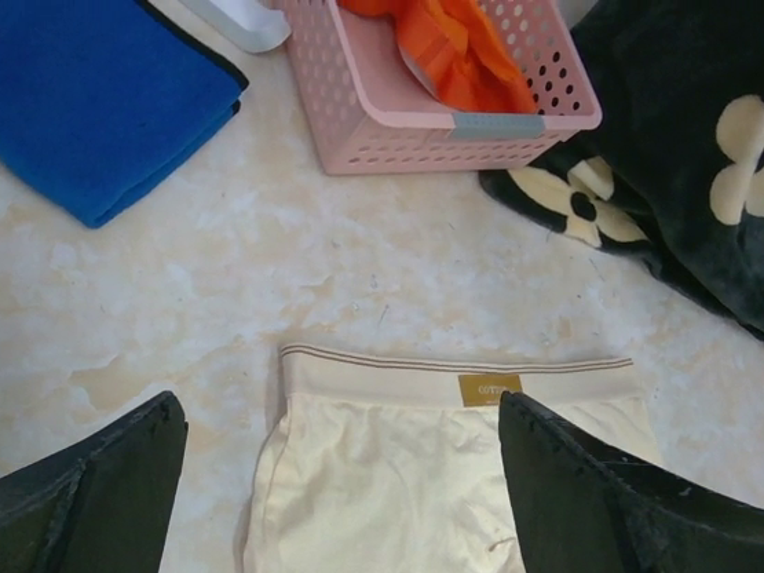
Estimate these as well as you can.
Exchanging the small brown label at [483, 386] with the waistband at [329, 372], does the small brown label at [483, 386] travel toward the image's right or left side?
left
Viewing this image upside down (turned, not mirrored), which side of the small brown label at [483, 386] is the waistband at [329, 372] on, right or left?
right
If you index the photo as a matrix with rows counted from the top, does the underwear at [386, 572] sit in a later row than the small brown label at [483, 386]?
yes
